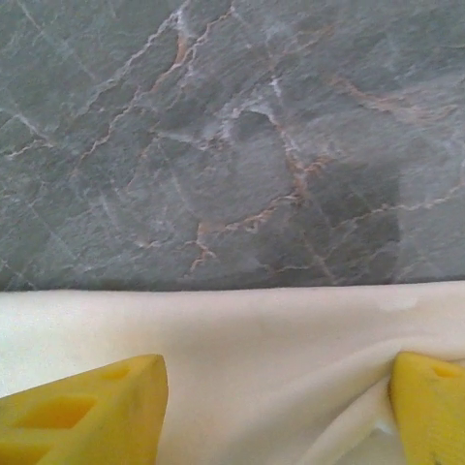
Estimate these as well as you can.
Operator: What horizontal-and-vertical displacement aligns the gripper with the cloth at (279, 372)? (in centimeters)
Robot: 0.0 cm left, 0.5 cm down
